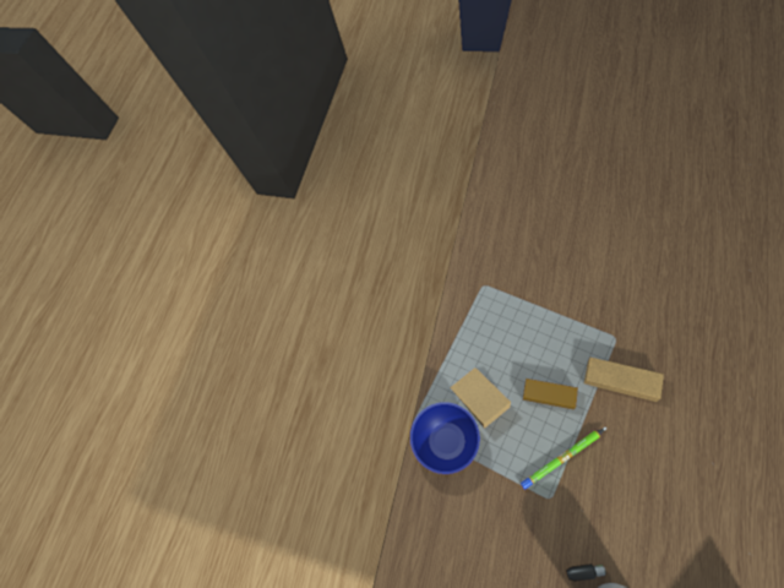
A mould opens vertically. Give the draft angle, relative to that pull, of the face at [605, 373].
90 deg
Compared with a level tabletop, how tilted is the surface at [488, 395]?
26 deg
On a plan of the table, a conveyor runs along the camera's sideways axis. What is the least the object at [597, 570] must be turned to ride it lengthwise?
8 deg
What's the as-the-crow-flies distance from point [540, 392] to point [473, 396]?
9.9 centimeters
